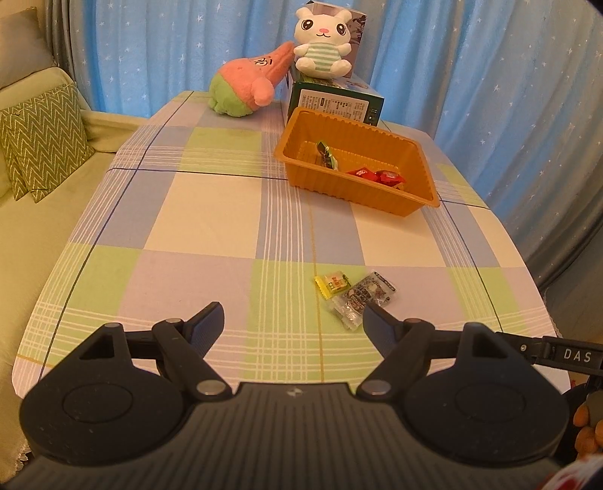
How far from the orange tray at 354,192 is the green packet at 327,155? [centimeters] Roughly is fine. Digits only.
10
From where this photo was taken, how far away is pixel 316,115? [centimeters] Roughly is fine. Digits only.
53
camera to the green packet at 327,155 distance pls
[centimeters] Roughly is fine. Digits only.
49
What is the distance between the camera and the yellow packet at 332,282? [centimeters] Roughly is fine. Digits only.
33
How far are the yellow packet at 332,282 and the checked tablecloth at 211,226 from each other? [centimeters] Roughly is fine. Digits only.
18
